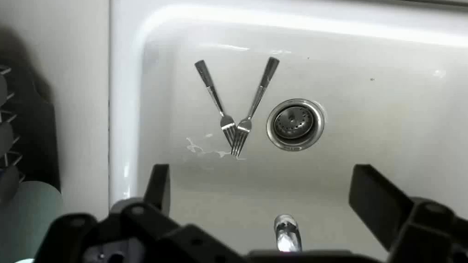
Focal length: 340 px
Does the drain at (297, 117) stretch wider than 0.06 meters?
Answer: Yes.
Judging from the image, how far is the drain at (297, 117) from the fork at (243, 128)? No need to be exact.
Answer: 0.09 meters.
